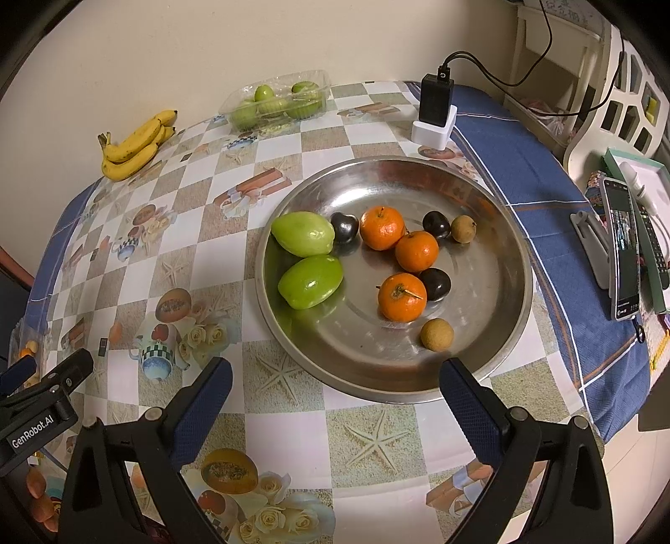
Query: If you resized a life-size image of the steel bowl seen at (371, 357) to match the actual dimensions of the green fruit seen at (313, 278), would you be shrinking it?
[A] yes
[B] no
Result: A
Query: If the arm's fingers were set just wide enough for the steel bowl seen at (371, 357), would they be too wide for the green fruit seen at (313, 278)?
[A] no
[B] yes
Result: B
